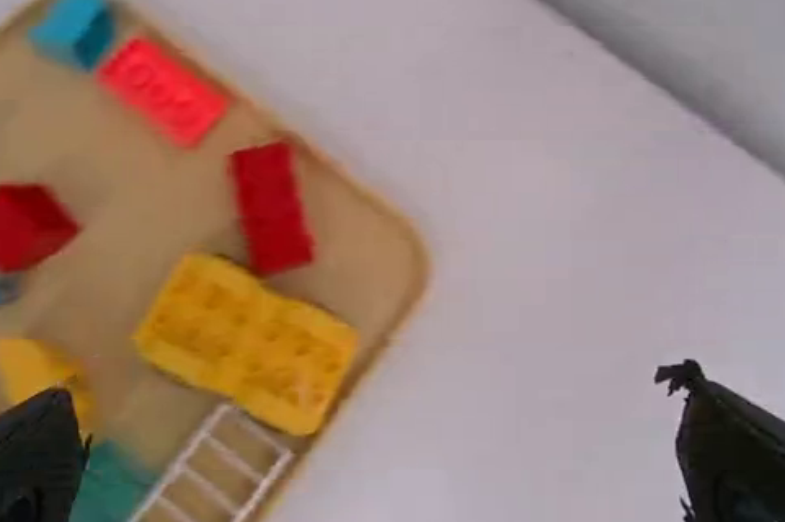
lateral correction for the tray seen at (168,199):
Left.
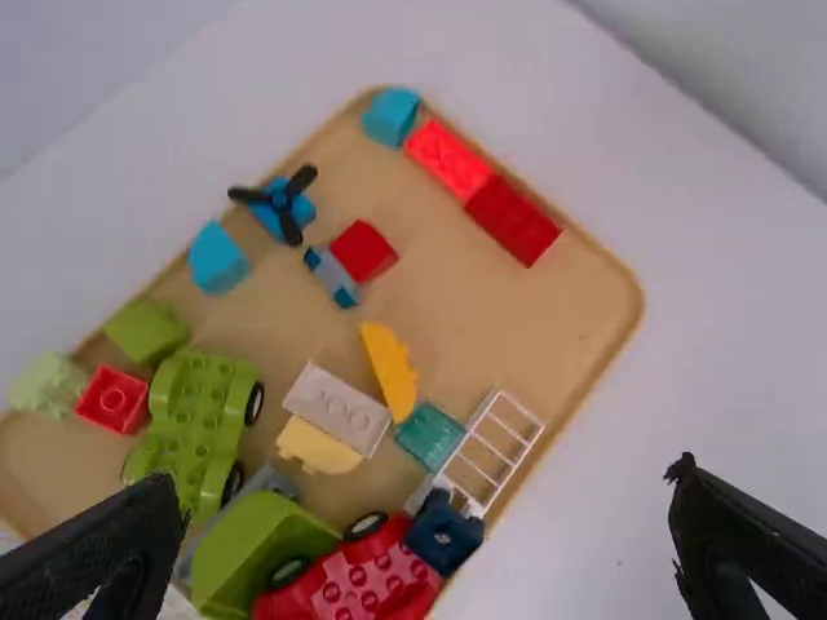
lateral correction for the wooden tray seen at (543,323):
Right.
